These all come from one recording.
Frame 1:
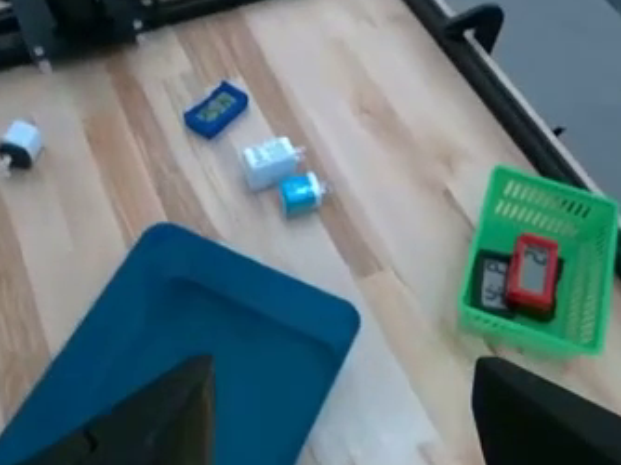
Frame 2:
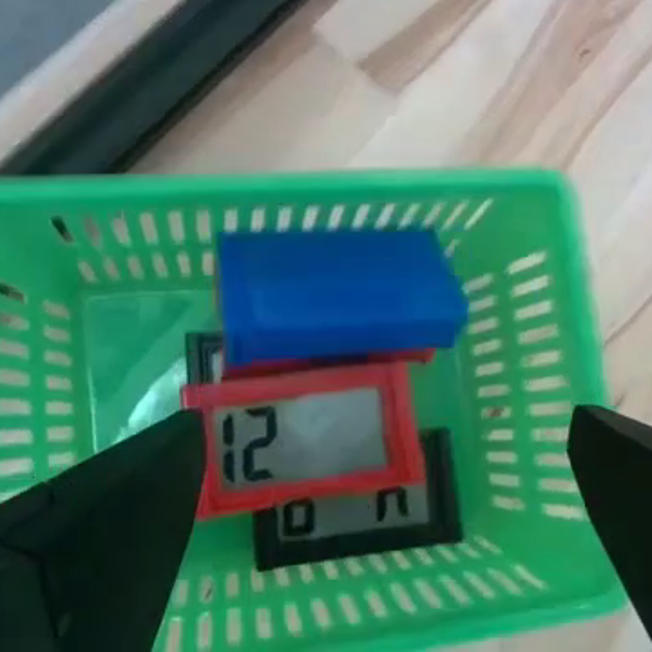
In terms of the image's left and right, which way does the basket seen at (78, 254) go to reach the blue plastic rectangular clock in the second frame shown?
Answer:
Right
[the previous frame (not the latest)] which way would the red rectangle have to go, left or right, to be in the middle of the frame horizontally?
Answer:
Left
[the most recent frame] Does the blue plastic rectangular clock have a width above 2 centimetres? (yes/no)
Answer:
Yes
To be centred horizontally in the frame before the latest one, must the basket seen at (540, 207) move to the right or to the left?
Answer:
Left
